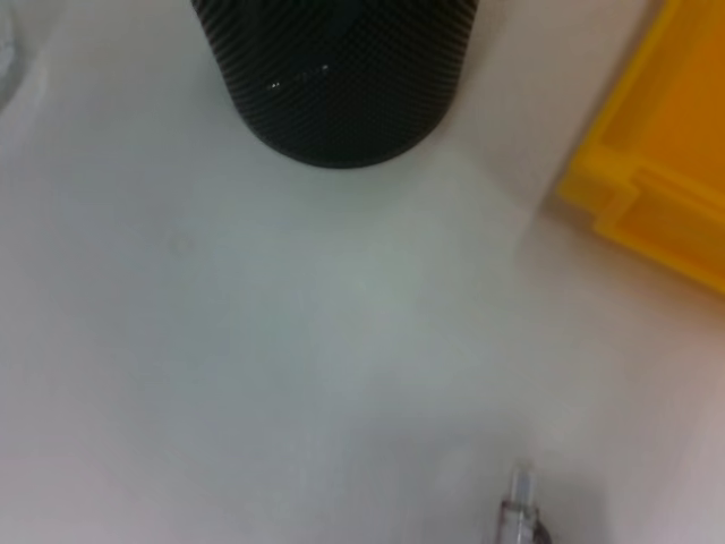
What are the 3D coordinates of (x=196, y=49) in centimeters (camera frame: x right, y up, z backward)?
(-5.8, 7.5, -23.2)

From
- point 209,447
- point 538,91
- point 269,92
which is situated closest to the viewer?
point 269,92

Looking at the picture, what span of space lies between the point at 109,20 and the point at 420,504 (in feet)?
0.614

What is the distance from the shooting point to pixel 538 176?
0.729ft

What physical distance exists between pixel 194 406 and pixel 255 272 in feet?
0.146

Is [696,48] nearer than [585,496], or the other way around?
[585,496]

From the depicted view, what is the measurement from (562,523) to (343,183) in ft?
0.399

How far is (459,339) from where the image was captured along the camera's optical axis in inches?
8.30

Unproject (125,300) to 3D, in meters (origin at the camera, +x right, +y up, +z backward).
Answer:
(-0.076, -0.008, -0.214)

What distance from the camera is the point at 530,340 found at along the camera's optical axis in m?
0.211

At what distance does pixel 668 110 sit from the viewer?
0.221m

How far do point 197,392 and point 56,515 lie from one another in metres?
0.052

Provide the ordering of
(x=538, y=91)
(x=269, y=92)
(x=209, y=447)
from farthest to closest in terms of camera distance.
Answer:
(x=538, y=91) → (x=209, y=447) → (x=269, y=92)

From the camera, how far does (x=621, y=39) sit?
9.18 inches

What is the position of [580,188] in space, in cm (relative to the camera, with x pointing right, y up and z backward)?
(5.4, 2.2, -17.7)

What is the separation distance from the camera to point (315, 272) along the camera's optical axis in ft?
0.707

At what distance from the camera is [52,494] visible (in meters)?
0.202

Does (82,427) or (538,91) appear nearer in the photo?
(82,427)

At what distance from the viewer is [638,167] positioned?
15.9 cm

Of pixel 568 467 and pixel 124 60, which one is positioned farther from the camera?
pixel 124 60

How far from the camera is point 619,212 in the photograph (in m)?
0.172

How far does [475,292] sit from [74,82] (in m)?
0.149
